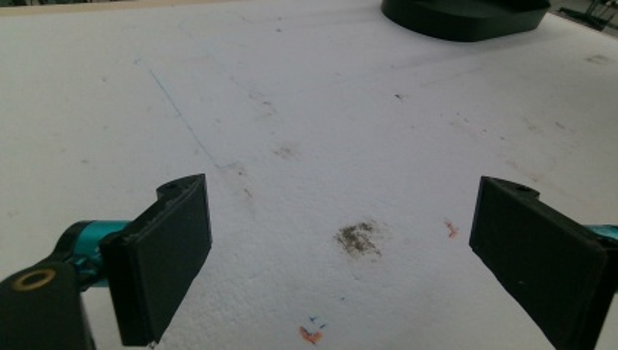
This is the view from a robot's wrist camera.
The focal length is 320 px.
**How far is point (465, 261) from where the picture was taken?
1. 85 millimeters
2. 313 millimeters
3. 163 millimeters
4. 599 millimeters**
3

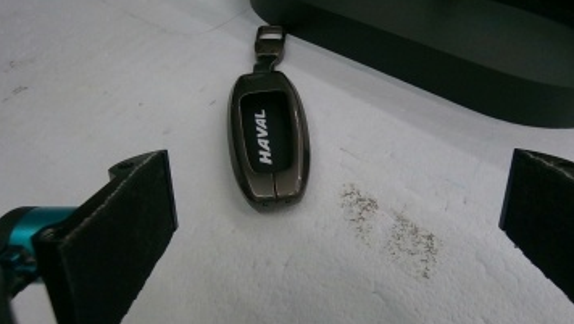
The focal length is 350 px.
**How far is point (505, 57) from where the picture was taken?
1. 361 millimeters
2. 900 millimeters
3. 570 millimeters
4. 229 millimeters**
4

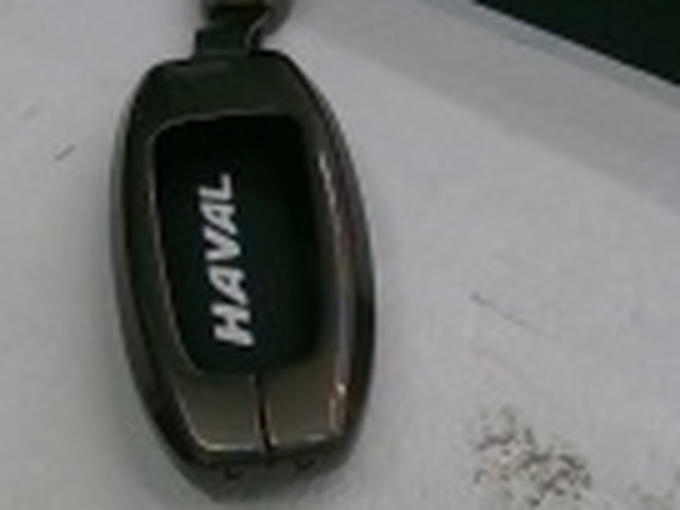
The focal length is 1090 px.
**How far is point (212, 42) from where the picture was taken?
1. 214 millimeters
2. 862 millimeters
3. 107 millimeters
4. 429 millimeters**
1

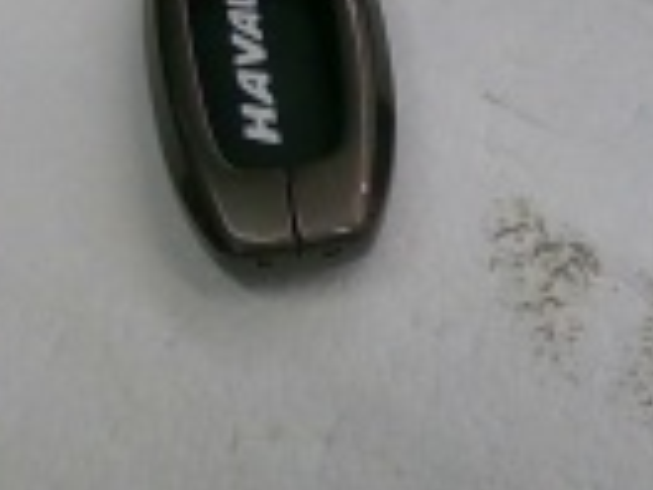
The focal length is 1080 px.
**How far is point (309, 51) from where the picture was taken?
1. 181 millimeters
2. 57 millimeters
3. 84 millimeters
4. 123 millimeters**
1

